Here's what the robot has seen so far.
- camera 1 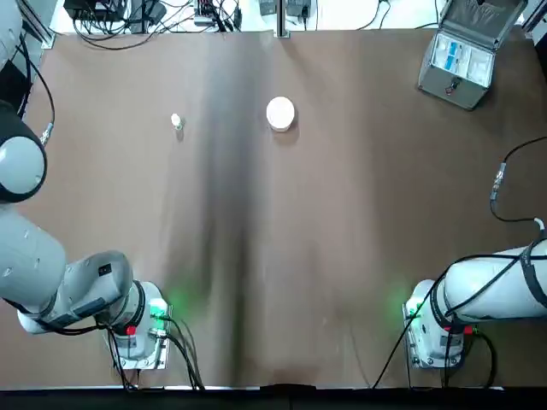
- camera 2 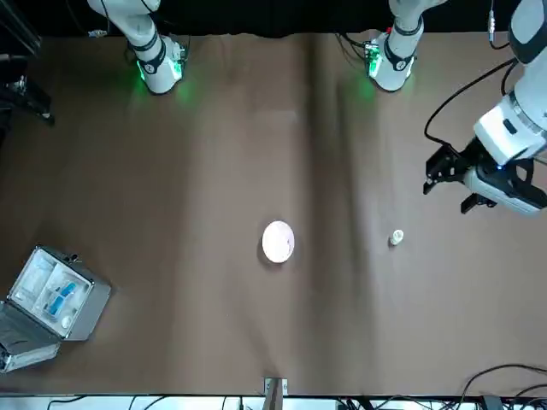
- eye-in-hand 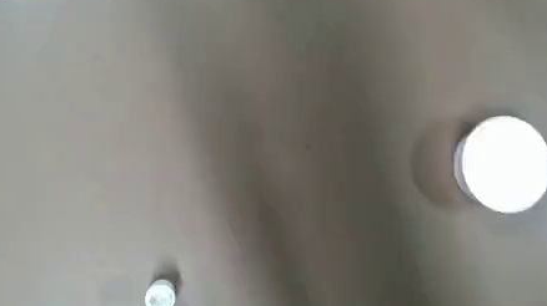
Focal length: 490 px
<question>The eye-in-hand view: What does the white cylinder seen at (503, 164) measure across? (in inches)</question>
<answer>4.8 inches.</answer>
